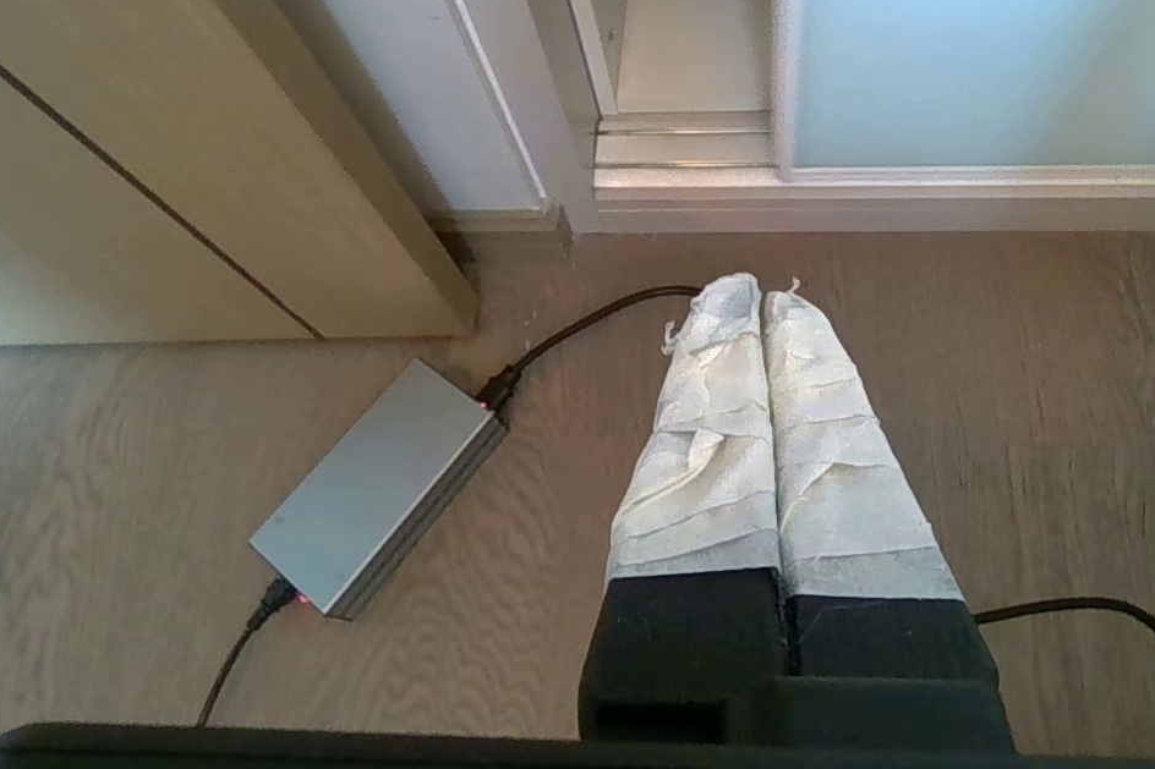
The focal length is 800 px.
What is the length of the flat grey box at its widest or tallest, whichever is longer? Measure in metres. Roughly 0.207 m at its longest.
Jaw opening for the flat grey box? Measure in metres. roughly 0.110 m
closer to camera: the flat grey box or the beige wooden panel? It looks like the beige wooden panel is nearer.
